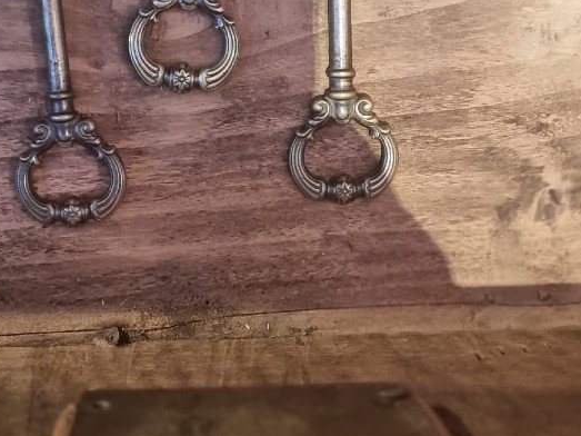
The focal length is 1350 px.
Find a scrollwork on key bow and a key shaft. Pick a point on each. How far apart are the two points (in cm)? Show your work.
Scrollwork on key bow: pixel (69, 206), depth ≈ 36.6 cm
Key shaft: pixel (334, 6), depth ≈ 36.3 cm
Difference in the image plane ≈ 9.0 cm
Depth difference = 36.6 - 36.3 = 0.3 cm
Distance = √(difference in the image plane² + depth difference²) = √(9.0² + 0.3²) = 9.0 cm
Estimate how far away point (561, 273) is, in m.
0.378
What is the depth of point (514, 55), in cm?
37.6
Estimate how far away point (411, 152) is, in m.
0.374
